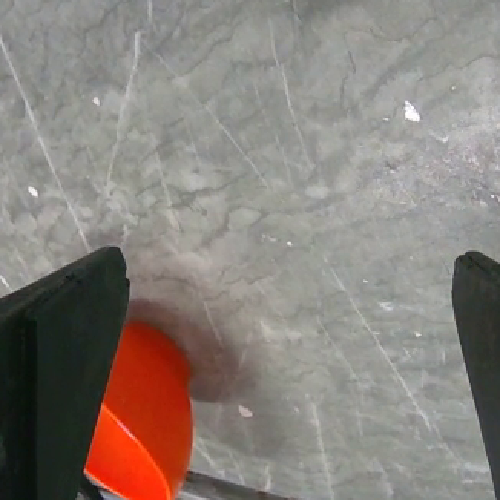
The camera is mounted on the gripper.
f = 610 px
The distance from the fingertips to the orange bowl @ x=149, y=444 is 0.162 meters.
